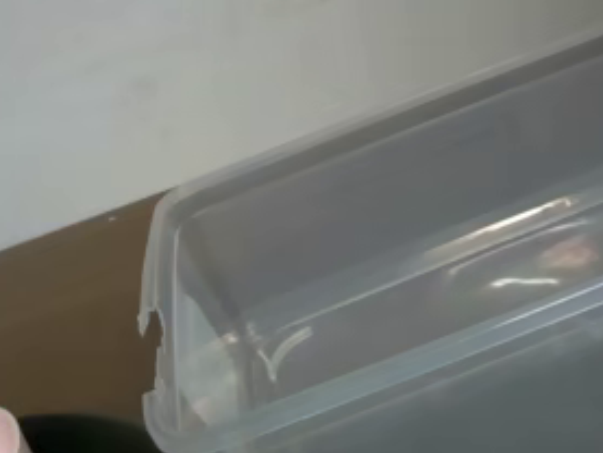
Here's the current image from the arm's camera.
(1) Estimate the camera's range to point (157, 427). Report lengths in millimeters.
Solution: about 213 millimeters
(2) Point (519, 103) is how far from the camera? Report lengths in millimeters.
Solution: about 373 millimeters
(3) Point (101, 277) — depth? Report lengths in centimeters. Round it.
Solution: about 54 centimeters
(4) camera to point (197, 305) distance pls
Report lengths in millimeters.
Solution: about 327 millimeters
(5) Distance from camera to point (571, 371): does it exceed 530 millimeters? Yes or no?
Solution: no
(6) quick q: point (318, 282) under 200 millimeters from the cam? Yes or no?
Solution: no
